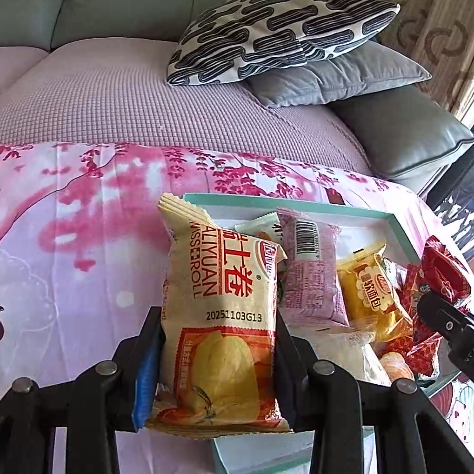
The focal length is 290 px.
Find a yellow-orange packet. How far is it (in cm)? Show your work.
Position in the image: (221, 275)
Edge pixels: (161, 314), (274, 319)
Size in the image = √((274 − 161)² + (319 − 314)²) = 113 px
Actual size ≈ 4.0 cm
Depth = focal length × actual size / size in the image = 290 × 4.0 / 113 = 10.3 cm
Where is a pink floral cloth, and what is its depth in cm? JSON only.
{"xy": [17, 260], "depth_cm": 20.0}
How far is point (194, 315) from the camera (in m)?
0.09
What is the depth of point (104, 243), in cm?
23.4
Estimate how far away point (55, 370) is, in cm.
16.1
